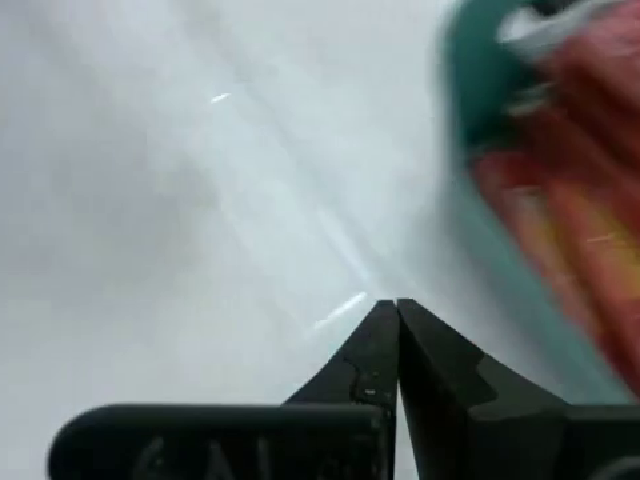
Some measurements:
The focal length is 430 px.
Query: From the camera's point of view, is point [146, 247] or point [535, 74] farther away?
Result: point [146, 247]
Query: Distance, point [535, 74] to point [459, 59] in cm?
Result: 5
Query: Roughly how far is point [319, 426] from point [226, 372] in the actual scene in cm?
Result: 22
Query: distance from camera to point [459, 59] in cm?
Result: 17
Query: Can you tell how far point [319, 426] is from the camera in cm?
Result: 3
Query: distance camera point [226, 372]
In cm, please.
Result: 24
